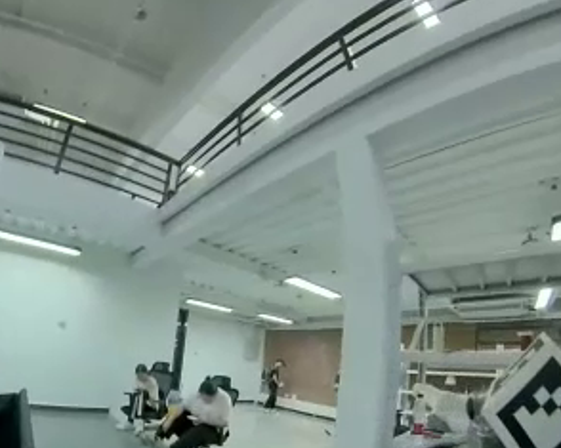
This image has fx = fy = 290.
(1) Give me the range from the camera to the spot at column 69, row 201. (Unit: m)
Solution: 2.674 m
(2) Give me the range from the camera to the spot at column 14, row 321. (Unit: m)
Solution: 2.475 m
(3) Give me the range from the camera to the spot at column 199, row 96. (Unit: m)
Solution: 4.258 m
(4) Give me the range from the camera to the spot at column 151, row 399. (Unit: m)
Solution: 2.931 m
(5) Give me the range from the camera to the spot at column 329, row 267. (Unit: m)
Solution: 4.608 m
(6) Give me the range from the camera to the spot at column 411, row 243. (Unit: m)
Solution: 3.731 m
